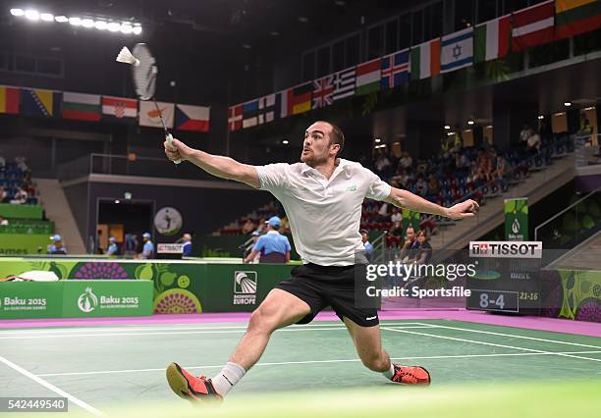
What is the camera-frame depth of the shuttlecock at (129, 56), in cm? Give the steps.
Edge pixels: (121, 48), (137, 64)
Physical size parallel to the image plane ≈ 13.9 cm
Size in pixels = √((137 − 121)² + (64 − 48)²) = 23 px
Focal length ≈ 790 px
Depth = focal length × physical size / size in pixels = 790 × 13.9 / 23 = 477.4 cm
